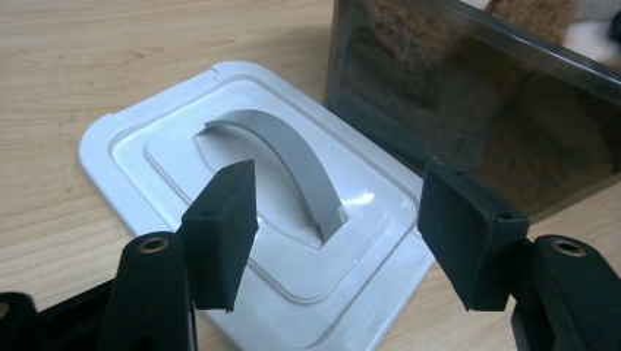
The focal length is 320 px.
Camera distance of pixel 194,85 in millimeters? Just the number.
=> 270
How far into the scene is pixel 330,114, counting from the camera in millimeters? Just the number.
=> 270
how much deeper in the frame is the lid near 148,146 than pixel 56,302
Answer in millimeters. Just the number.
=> 59
